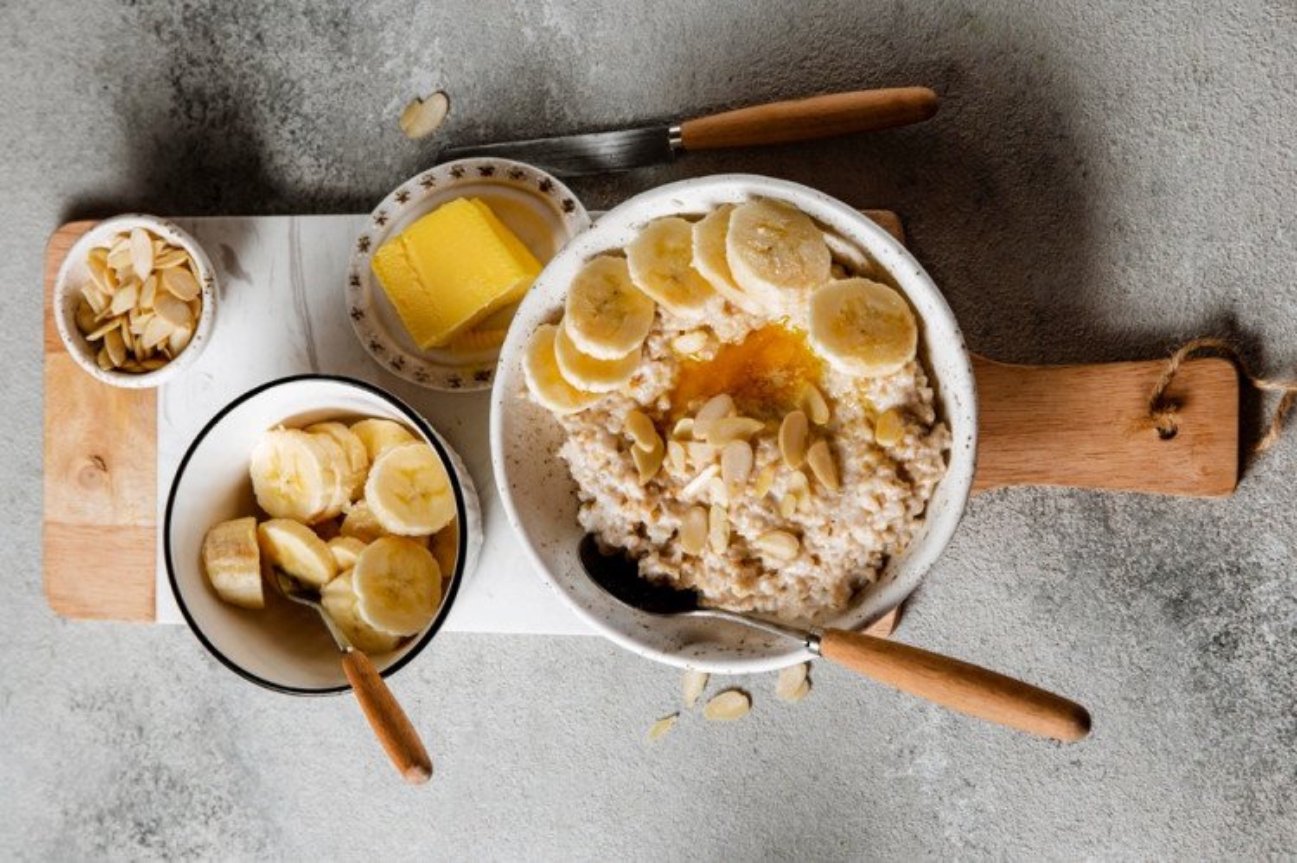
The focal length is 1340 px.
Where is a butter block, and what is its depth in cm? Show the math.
Location: (453, 270)
Endpoints: (388, 298), (521, 241)
Size in pixels = √((521 − 388)² + (298 − 241)²) = 145 px
Actual size ≈ 5.9 cm
Depth = focal length × actual size ÷ size in pixels = 1340 × 5.9 ÷ 145 = 54.5 cm
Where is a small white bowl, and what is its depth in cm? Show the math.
Location: (229, 493)
Endpoints: (260, 684), (312, 376)
Size in pixels = √((312 − 260)² + (684 − 376)²) = 312 px
Actual size ≈ 12.4 cm
Depth = focal length × actual size ÷ size in pixels = 1340 × 12.4 ÷ 312 = 53.3 cm
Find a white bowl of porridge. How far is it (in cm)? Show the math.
Location: (734, 417)
Endpoints: (505, 345), (965, 490)
Size in pixels = √((965 − 505)² + (490 − 345)²) = 482 px
Actual size ≈ 17.9 cm
Depth = focal length × actual size ÷ size in pixels = 1340 × 17.9 ÷ 482 = 49.8 cm
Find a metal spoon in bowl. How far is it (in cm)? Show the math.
Location: (862, 656)
Endpoints: (581, 562), (1086, 728)
Size in pixels = √((1086 − 581)² + (728 − 562)²) = 532 px
Actual size ≈ 17.8 cm
Depth = focal length × actual size ÷ size in pixels = 1340 × 17.8 ÷ 532 = 44.8 cm
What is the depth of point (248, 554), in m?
0.538
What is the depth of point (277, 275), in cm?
58.4
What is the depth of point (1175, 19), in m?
0.596
